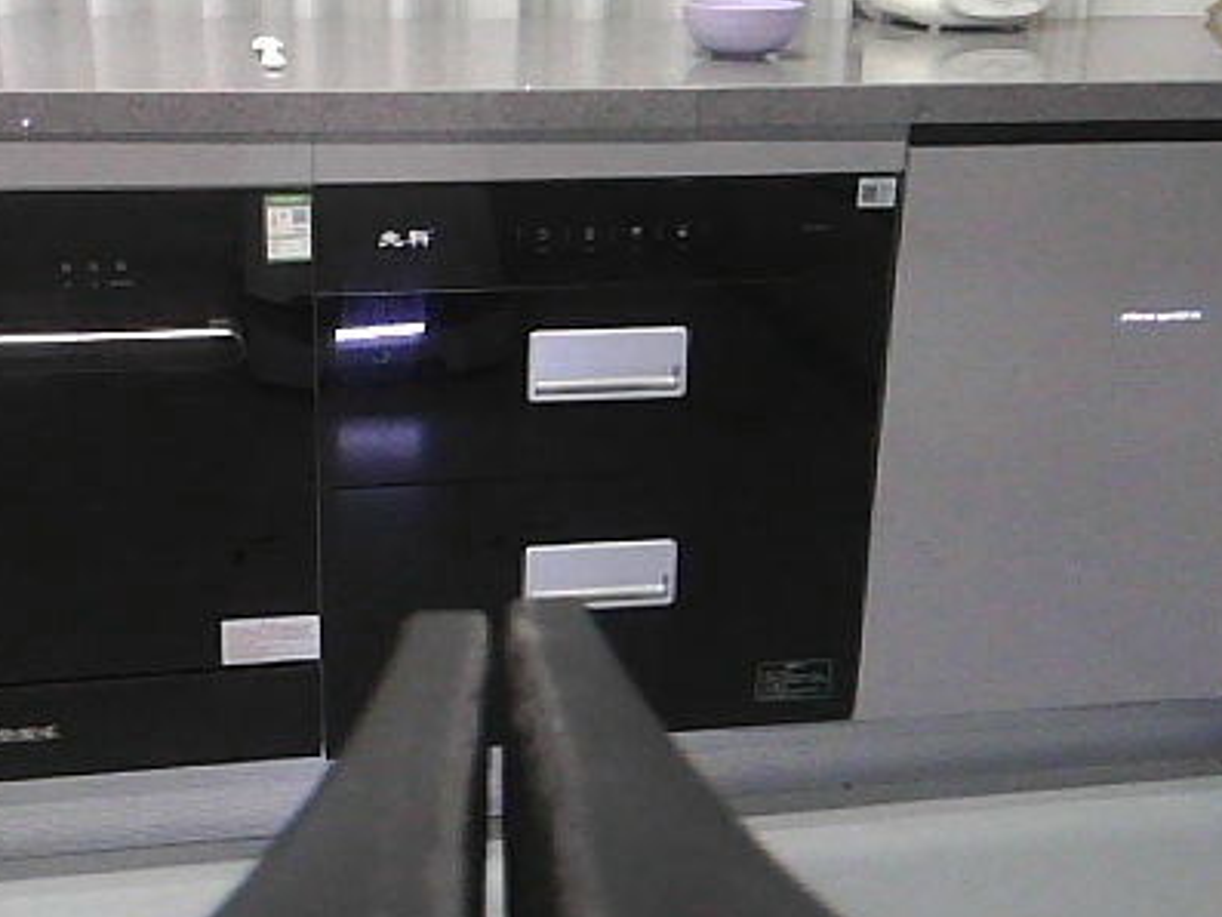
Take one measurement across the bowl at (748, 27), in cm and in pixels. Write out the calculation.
Actual size: about 11.5 cm
Endpoints: (687, 27), (798, 27)
Size in pixels = 798 - 687 = 111 px
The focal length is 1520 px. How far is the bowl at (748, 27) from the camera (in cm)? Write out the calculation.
Depth = focal length * actual size / size in pixels = 1520 * 11.5 / 111 = 157.5 cm
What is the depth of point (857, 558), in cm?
163.0
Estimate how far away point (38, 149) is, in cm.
135.9
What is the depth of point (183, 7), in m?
1.977
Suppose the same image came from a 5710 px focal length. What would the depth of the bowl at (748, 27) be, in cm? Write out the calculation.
Depth = focal length * actual size / size in pixels = 5710 * 11.5 / 111 = 591.6 cm
